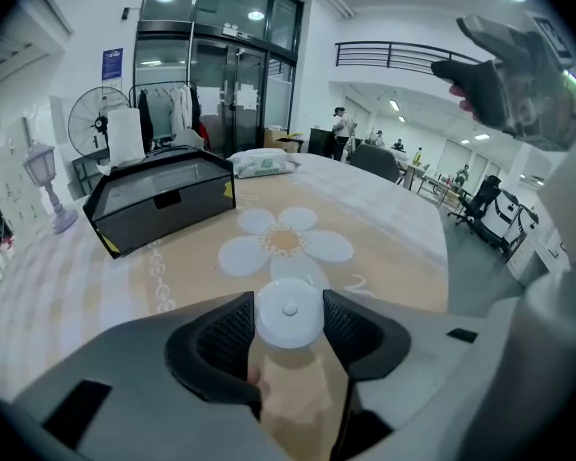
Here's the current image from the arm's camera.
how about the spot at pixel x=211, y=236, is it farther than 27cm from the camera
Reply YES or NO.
NO

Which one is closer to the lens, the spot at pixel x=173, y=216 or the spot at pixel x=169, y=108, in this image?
the spot at pixel x=173, y=216

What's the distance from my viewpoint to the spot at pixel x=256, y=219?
23.9cm

